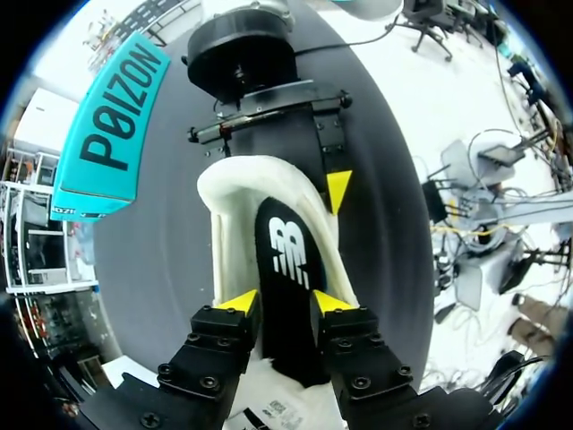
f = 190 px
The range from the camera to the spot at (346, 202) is 7 in.
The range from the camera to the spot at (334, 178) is 6 in.
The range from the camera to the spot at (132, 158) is 9 in.
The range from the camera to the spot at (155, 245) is 9 in.
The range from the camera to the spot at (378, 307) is 6 in.
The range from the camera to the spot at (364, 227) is 7 in.
